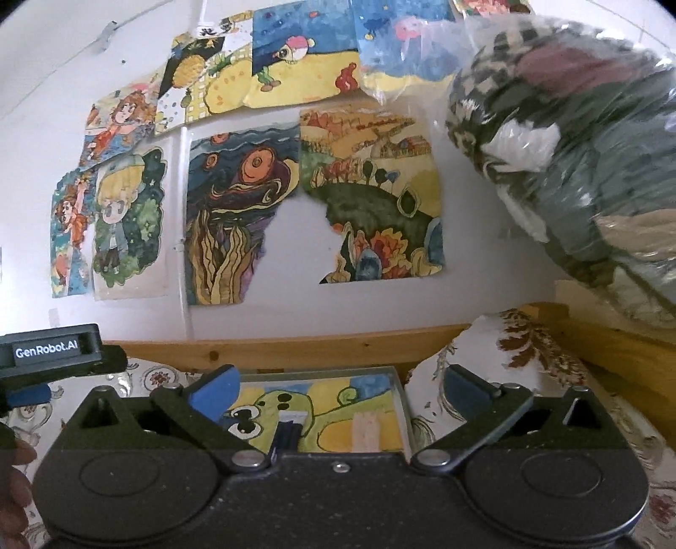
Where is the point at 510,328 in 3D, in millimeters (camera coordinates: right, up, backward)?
(229, -51, -383)

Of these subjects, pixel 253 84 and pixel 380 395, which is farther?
pixel 253 84

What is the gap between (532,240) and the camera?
56.4 cm

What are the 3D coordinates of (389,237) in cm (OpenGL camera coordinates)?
(9.0, 10.1, -58.8)

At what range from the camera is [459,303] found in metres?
0.59

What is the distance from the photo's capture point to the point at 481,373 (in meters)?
0.35

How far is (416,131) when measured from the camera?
56.9 cm

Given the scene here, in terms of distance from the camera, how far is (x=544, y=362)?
0.31 m

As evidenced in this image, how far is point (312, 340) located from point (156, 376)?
295mm

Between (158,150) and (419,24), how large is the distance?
0.70 metres

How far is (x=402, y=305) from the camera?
595 mm

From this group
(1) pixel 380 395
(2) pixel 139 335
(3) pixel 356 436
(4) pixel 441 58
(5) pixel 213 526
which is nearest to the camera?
(5) pixel 213 526

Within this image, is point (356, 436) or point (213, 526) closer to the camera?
point (213, 526)

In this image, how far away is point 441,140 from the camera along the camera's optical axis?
56.6 centimetres

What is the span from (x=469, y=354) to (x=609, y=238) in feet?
0.78

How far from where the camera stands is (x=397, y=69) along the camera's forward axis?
551 millimetres

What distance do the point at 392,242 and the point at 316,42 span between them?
1.678ft

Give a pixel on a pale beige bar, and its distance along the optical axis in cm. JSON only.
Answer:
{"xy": [367, 428], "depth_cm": 38.2}
